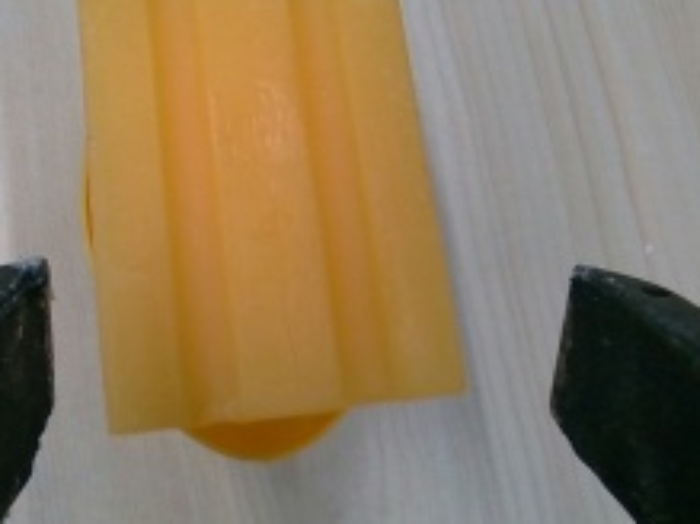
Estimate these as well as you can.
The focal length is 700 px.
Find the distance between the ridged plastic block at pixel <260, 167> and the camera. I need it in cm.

Somewhere near 14.0 centimetres.

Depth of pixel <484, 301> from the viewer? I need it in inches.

9.5 inches, roughly.

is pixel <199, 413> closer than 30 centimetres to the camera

yes

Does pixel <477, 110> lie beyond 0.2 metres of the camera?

yes

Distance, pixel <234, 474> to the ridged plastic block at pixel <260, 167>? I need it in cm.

Roughly 11.2 centimetres.

